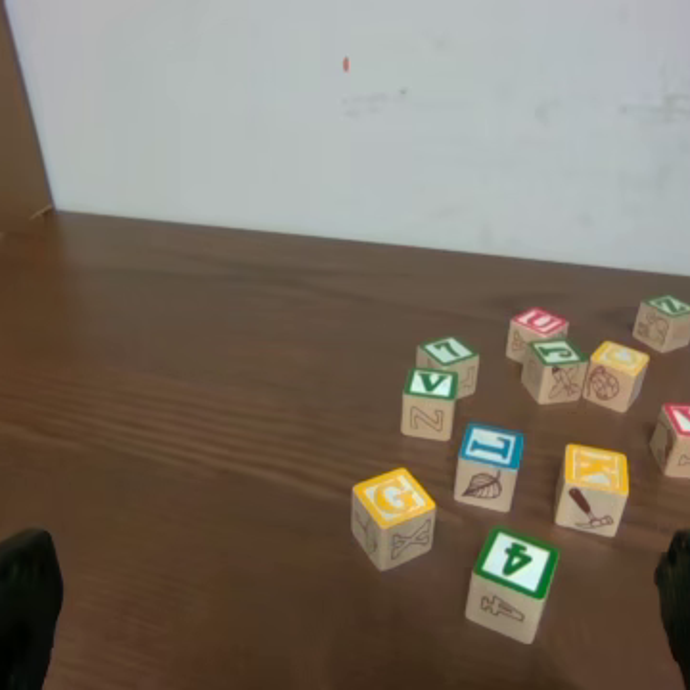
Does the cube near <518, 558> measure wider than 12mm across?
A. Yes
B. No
A

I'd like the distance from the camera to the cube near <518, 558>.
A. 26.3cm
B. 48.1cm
A

